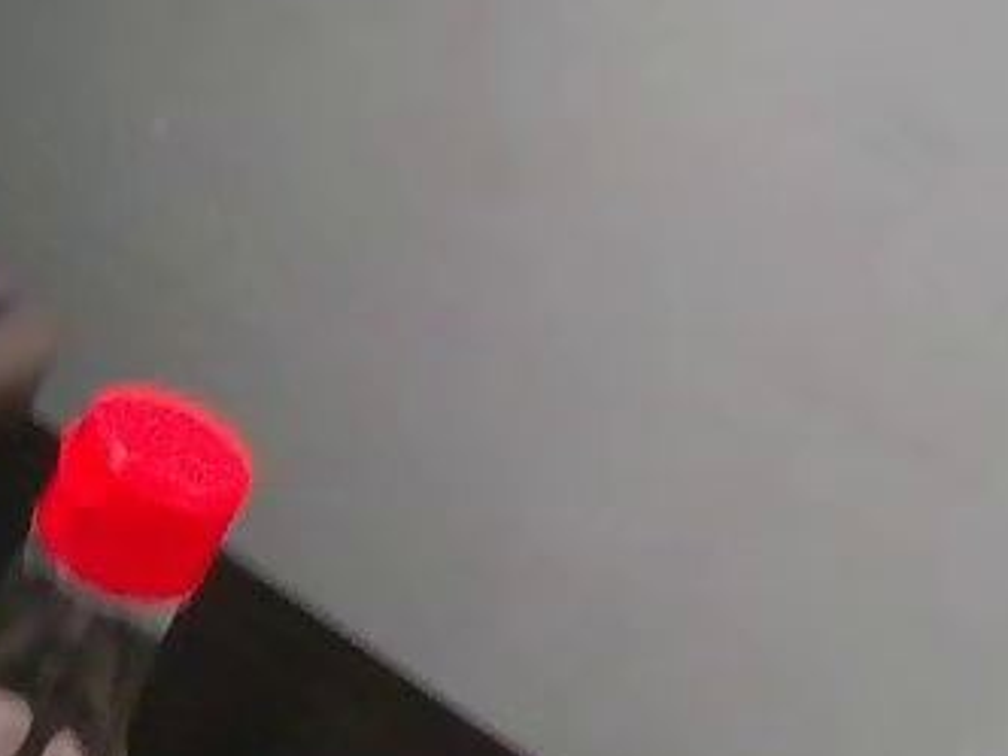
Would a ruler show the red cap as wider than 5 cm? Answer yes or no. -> No.
